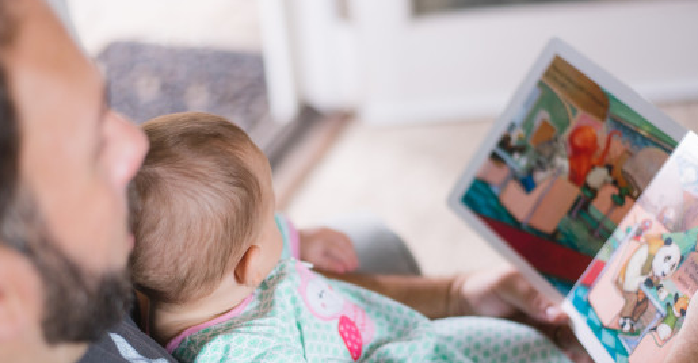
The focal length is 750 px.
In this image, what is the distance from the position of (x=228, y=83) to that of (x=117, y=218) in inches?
84.8

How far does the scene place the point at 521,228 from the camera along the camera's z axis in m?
1.17

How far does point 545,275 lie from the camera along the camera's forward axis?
3.71 feet

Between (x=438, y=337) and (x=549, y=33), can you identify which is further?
(x=549, y=33)

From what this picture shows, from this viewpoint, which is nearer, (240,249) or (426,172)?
(240,249)

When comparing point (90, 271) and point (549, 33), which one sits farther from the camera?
point (549, 33)

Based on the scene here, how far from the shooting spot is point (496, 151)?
1198mm

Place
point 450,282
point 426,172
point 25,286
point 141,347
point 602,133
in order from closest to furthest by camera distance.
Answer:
point 25,286 → point 141,347 → point 602,133 → point 450,282 → point 426,172

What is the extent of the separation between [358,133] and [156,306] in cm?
162

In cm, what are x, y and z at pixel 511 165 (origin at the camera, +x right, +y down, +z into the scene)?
(25, -2, 118)

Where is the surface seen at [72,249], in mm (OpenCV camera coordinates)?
(-220, 55, 602)

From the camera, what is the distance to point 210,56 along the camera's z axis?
9.53 feet

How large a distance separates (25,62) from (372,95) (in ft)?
6.64

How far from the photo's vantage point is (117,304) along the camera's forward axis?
0.66 meters

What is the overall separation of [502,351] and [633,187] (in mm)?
310

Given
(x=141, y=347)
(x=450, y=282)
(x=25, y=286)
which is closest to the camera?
(x=25, y=286)

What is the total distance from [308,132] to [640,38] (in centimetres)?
111

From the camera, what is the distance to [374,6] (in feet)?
7.73

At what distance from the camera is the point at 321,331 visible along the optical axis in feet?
3.34

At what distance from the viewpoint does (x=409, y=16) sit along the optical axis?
2.38 m

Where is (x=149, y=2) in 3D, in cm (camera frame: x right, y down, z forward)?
(-88, -80, 335)

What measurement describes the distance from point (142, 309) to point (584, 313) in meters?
0.60

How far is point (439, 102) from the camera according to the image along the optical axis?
252 centimetres
